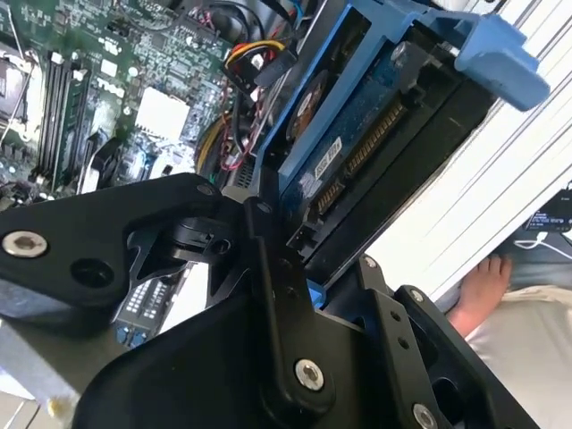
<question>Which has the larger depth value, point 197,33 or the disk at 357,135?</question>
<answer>point 197,33</answer>
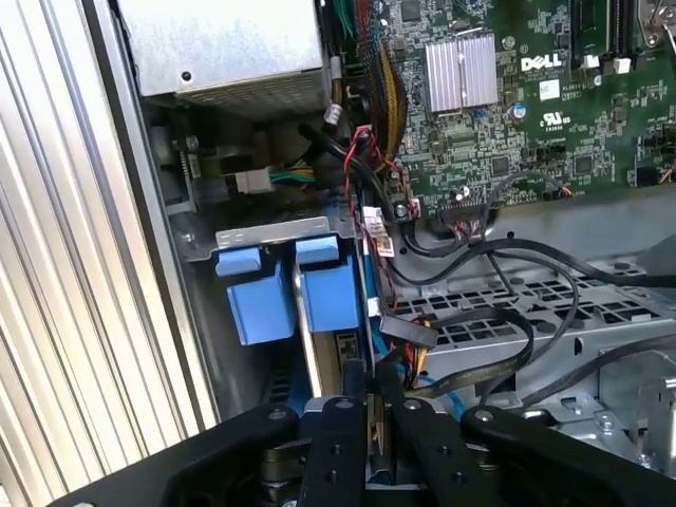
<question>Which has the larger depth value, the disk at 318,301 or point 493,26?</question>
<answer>point 493,26</answer>
